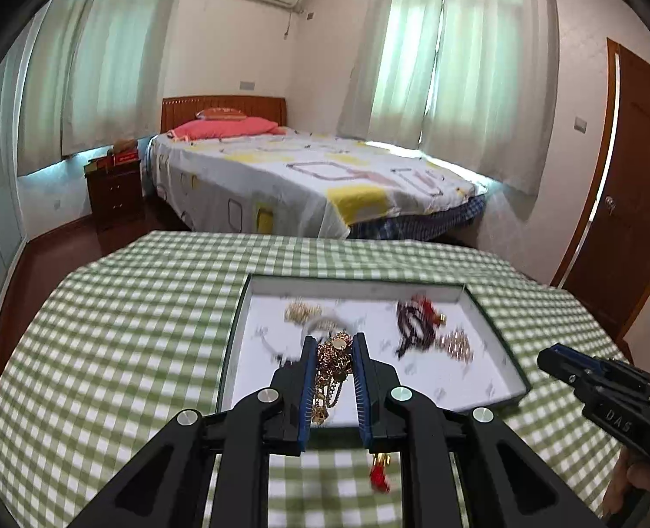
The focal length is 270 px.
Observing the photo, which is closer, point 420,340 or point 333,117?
point 420,340

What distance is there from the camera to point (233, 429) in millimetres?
57

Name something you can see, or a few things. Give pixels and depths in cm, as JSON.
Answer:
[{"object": "green-and-white checked cloth", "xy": [127, 334], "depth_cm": 26.3}]

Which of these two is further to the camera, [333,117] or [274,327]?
[333,117]

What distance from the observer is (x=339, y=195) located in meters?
0.61

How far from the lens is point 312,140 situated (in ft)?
5.71

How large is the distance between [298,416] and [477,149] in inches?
71.62

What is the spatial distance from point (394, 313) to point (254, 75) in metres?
2.84

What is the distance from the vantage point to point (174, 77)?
1.62 m

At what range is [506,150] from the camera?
50.80 inches

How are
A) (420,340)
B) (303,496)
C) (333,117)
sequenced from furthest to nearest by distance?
1. (333,117)
2. (420,340)
3. (303,496)

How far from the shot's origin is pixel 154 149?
1571 mm

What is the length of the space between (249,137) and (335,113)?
88.7 centimetres

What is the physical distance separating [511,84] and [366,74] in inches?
44.20

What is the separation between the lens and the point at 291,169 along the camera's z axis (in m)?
0.77

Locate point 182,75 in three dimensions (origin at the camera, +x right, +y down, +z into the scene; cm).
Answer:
(-127.3, -168.4, 166.2)

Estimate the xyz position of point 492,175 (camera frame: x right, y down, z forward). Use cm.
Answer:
(107.3, -59.1, 141.8)

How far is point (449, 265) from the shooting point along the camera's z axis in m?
0.55
